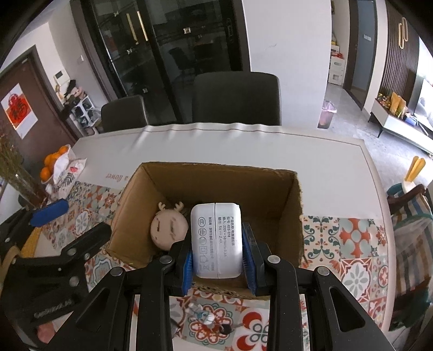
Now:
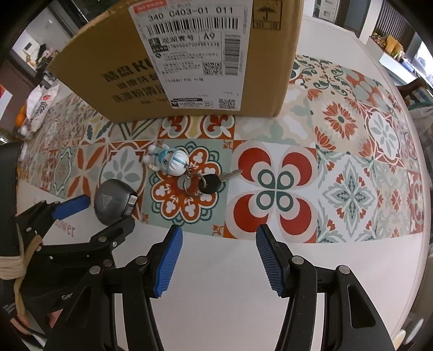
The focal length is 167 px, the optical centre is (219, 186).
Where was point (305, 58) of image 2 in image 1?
[309, 220]
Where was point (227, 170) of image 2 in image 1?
[236, 322]
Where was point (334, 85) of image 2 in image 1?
[325, 250]
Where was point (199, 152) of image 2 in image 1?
[220, 310]
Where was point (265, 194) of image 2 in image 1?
[255, 335]
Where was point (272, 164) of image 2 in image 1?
[262, 321]
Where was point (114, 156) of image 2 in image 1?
hidden
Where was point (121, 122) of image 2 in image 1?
hidden
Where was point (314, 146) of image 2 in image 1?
hidden
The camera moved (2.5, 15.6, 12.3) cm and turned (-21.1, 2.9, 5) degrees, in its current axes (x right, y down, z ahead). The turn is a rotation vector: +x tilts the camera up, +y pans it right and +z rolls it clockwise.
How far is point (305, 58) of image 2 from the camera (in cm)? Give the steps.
In image 1: (309, 220)
Lens distortion: too large to triangulate
Depth ≈ 19.0 cm
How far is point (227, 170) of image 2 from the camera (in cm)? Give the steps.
In image 1: (236, 322)
Lens distortion: too large to triangulate
Depth ≈ 16.6 cm
